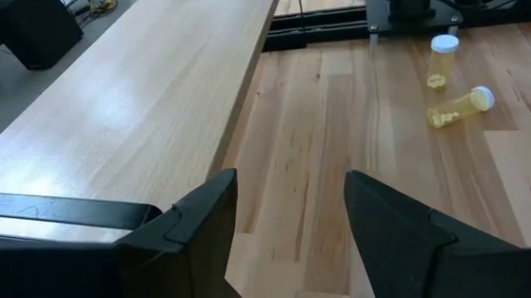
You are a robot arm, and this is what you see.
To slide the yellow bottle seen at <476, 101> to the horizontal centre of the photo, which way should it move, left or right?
left
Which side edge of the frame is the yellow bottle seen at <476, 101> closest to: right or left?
right
